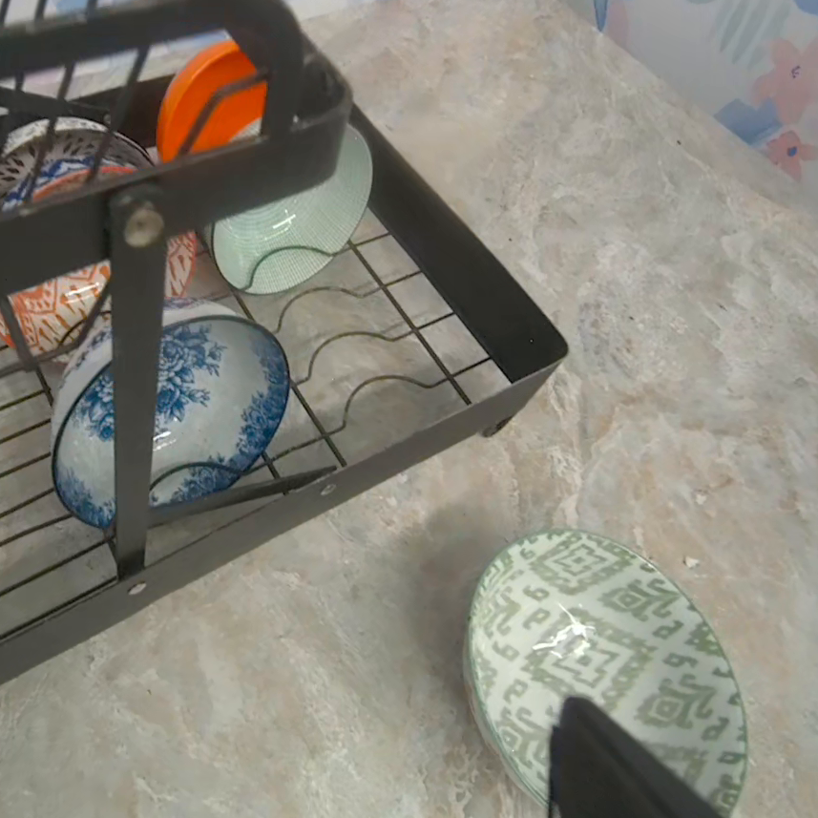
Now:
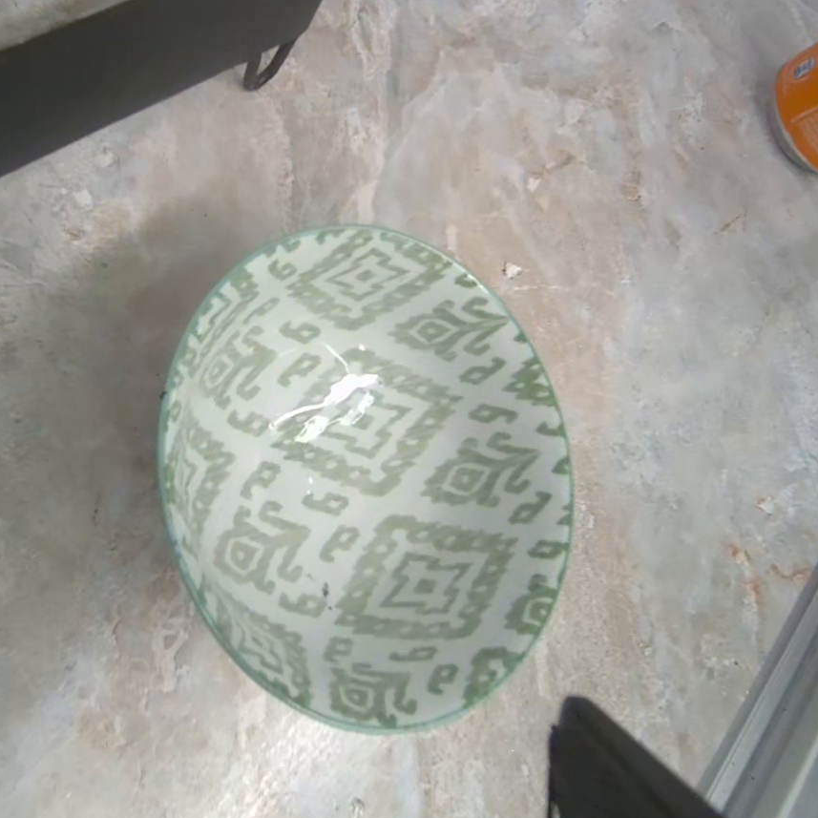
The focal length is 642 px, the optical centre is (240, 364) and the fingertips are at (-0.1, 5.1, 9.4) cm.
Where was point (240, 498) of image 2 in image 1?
[503, 701]
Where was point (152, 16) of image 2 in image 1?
[451, 425]
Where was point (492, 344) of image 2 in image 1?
[671, 610]
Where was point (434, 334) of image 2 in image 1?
[630, 602]
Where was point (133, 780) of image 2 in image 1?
out of view
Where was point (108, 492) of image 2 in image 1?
[415, 686]
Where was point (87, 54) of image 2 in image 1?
[415, 444]
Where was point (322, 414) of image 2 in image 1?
[554, 651]
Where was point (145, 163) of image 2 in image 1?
[425, 481]
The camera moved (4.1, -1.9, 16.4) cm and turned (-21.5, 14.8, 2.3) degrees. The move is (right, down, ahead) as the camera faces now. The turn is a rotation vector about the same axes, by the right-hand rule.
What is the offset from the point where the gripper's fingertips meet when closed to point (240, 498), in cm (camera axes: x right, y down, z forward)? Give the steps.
Match in image 1: (503, 701)
Lens distortion: small, but non-square pixels can throw off triangulation
Estimated depth ~ 19.5 cm
Right of the camera ~ 0.0 cm
Down from the camera ~ 3.8 cm
Offset = (right, down, depth) - fingertips = (0.0, 3.8, 19.5) - (-0.1, 5.1, 9.4) = (0.1, -1.3, 10.1) cm
If I closed now, would that point be between the fingertips? no
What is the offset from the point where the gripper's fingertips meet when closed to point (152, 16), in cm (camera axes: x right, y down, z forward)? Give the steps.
Match in image 1: (451, 425)
Lens distortion: small, but non-square pixels can throw off triangulation
Estimated depth ~ 15.6 cm
Right of the camera ~ -2.1 cm
Down from the camera ~ -7.9 cm
Offset = (right, down, depth) - fingertips = (-2.1, -7.9, 15.6) - (-0.1, 5.1, 9.4) = (-2.0, -13.0, 6.2) cm
If I closed now, would that point be between the fingertips? no
